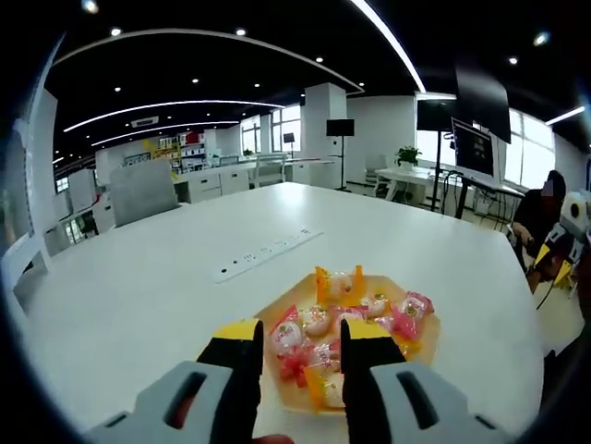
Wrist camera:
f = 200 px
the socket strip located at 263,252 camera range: 1.3ft.
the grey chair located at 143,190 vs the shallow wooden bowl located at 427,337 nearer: The shallow wooden bowl.
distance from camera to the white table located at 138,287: 0.9ft.
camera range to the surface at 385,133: 13.4ft.
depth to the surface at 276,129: 18.2ft.
